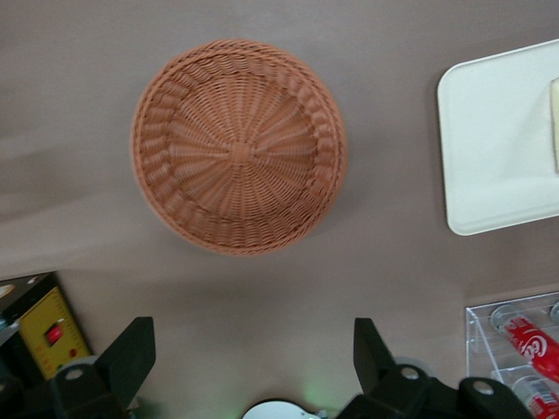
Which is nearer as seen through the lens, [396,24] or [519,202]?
[396,24]

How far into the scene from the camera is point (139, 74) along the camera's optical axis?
481 mm

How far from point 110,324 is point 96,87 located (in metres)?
0.410

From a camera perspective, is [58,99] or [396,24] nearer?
[396,24]

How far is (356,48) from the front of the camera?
18.53 inches

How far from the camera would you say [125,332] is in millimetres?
131

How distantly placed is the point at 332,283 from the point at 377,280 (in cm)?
8.0

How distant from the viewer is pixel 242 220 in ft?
1.765

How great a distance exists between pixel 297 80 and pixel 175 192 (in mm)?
242

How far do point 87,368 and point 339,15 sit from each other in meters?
0.490

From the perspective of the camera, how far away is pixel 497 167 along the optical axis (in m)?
0.525

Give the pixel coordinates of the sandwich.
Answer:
(556, 122)

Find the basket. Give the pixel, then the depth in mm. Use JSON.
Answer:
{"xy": [238, 147], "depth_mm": 503}

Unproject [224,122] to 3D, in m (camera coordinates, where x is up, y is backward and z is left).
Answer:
(0.125, -0.491, 0.079)

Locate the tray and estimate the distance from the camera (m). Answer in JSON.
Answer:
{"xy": [490, 148], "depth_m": 0.515}

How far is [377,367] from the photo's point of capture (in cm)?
11.2

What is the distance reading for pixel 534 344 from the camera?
513mm

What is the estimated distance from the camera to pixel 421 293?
1.962 feet

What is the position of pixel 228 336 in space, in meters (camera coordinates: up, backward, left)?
(-0.235, -0.626, 0.094)

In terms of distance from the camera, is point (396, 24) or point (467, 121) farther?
point (467, 121)
